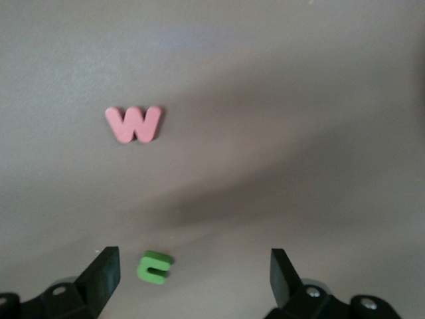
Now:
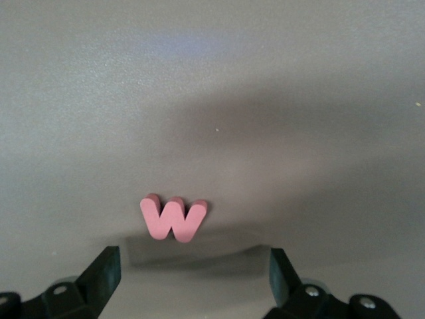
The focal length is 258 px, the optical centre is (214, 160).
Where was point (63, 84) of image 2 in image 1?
[21, 17]
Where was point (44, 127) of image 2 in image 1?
[12, 60]
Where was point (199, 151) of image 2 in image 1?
[147, 64]
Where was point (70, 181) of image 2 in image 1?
[43, 106]
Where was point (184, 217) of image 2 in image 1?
[143, 120]
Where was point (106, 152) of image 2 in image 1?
[70, 75]
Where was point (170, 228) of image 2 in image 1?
[133, 131]
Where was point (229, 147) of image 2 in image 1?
[170, 58]
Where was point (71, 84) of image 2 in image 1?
[28, 17]
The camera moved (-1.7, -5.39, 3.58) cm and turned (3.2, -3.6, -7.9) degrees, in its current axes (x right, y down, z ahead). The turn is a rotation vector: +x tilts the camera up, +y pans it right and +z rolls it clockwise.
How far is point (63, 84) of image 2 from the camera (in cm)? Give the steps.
Same point in image 1: (21, 17)
Lens distortion: small
Corrected for the turn = (21, 17) rotated by (-3.2, 3.6, 7.9) degrees = (69, 18)
Parallax in y = 18 - 84 = -66 px
Pixels from centre = 18 - 160 = -142 px
Depth = (focal length · move down - pixels from centre · move ahead) / parallax = (258 · (-5.39) - (-142) · 3.58) / (-66) = (-1390.62 - (-508.36)) / (-66) = -882.26 / (-66) = 13.4 cm
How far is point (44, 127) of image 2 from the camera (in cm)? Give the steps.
Same point in image 1: (12, 60)
Lens distortion: small
Corrected for the turn = (12, 60) rotated by (-3.2, 3.6, 7.9) degrees = (54, 56)
Parallax in y = 56 - 127 = -71 px
Pixels from centre = 56 - 160 = -104 px
Depth = (focal length · move down - pixels from centre · move ahead) / parallax = (258 · (-5.39) - (-104) · 3.58) / (-71) = (-1390.62 - (-372.32)) / (-71) = -1018.3 / (-71) = 14.3 cm
